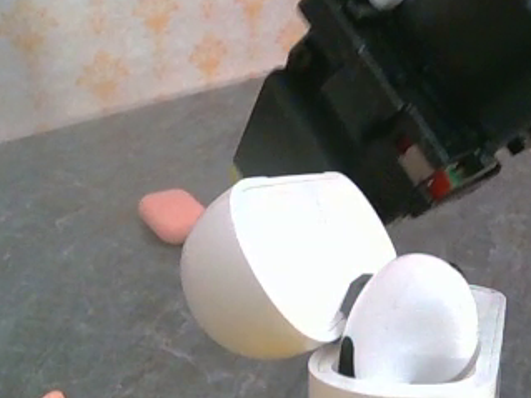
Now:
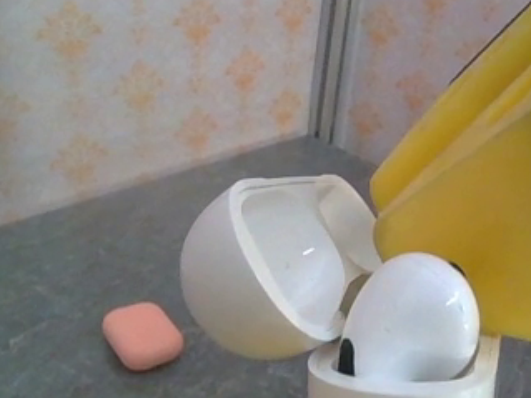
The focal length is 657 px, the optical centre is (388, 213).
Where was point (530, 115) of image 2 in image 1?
moved
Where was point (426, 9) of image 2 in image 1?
out of view
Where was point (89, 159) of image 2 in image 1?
[111, 76]
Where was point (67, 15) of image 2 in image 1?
out of view
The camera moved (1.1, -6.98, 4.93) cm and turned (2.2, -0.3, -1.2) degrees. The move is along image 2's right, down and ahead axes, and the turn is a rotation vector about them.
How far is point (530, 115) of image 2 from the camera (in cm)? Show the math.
In image 1: it moved, so can't triangulate
Estimated depth ≈ 7.1 cm
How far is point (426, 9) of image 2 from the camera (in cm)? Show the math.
In image 1: out of view, so can't triangulate
Estimated depth ≈ 77.8 cm
